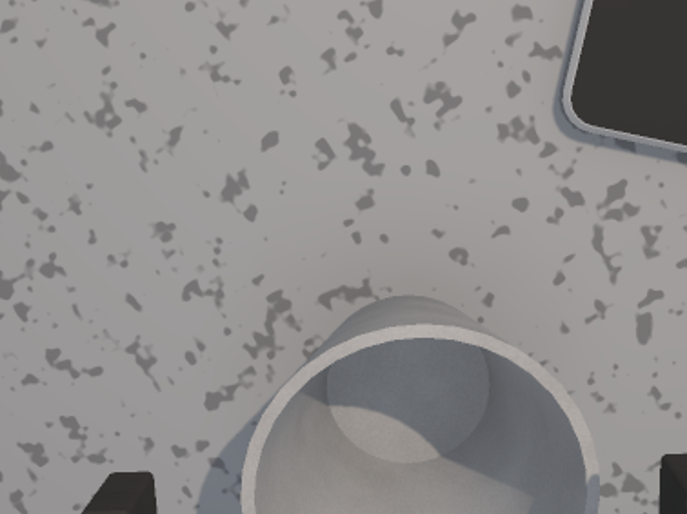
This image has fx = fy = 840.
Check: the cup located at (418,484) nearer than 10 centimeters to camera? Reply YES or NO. NO
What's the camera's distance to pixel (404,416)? ~0.262 meters
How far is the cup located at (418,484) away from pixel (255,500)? ~0.078 meters
